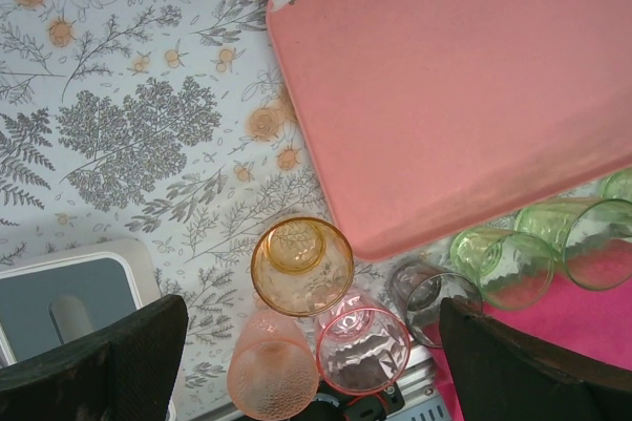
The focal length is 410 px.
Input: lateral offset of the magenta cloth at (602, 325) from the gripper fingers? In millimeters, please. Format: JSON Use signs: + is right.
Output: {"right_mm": 311}
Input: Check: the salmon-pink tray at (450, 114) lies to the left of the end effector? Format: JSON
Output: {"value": false}
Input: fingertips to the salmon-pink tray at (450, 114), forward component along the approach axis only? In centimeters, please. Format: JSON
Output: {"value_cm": 28.2}
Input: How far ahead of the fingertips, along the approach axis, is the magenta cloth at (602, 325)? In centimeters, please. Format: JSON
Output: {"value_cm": 14.3}
